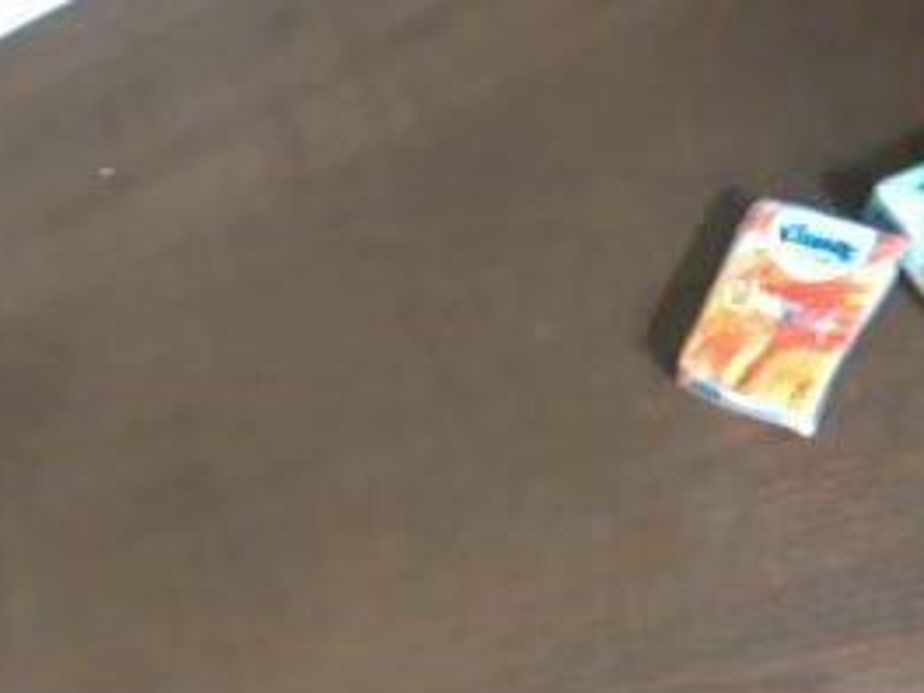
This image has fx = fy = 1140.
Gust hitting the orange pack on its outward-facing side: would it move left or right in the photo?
left
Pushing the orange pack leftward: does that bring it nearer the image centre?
yes
